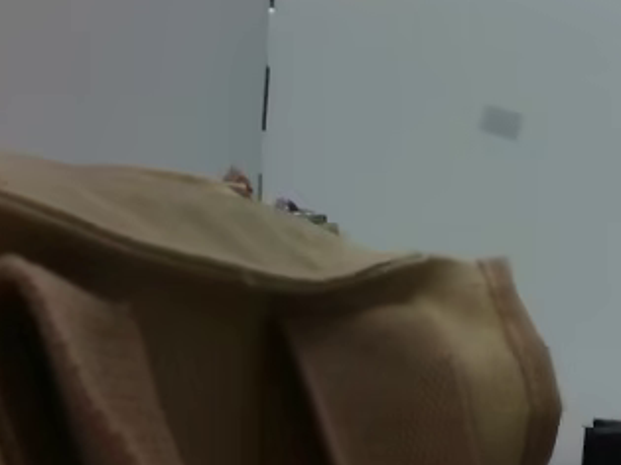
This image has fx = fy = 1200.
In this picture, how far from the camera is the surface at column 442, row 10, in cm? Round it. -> 92cm
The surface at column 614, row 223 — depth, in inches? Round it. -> 34in
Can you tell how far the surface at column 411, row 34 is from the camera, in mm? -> 930mm
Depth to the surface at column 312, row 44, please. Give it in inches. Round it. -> 38in
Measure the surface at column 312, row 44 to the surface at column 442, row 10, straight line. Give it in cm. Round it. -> 11cm
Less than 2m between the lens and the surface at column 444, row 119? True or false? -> true
